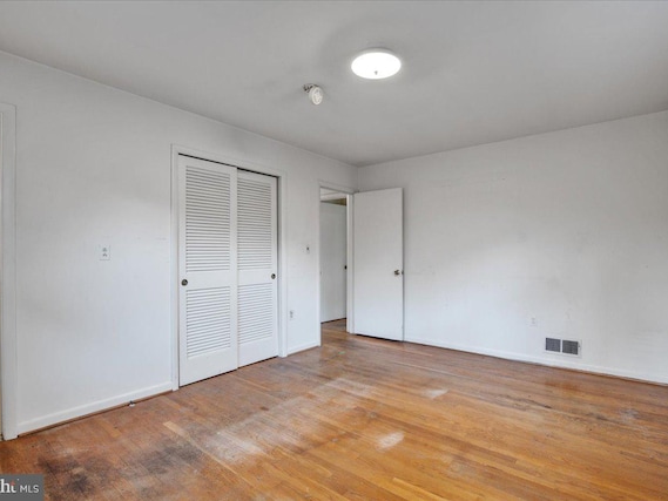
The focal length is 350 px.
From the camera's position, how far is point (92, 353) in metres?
2.59

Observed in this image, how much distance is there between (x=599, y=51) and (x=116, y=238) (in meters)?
3.59

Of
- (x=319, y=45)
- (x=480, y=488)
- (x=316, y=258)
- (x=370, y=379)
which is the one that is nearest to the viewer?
(x=480, y=488)

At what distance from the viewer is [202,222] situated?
3326 millimetres

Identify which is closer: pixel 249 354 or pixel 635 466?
pixel 635 466

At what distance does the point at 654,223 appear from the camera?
3.16m

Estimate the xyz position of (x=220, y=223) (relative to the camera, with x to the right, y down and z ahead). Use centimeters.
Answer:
(-113, -27, 348)

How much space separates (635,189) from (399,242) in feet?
8.17

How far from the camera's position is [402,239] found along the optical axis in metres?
4.73

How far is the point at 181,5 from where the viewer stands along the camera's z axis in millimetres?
1801

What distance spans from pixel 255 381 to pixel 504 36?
10.8 feet

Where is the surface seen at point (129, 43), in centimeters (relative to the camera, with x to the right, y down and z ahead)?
(-124, -126, 214)

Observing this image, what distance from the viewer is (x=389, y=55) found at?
2.21 meters

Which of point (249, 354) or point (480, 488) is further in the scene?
point (249, 354)

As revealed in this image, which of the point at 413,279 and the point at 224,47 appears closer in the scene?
the point at 224,47

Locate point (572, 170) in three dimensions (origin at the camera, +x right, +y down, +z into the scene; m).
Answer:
(2.45, -0.82, 3.55)

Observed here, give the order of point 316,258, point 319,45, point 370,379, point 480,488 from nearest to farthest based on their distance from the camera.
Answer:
1. point 480,488
2. point 319,45
3. point 370,379
4. point 316,258

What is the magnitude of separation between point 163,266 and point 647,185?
442cm

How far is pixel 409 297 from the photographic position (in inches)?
187

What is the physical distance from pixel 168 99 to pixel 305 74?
1.24 m

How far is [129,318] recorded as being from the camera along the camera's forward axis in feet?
9.13

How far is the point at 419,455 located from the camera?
2068 millimetres

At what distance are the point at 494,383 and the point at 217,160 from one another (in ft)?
11.1
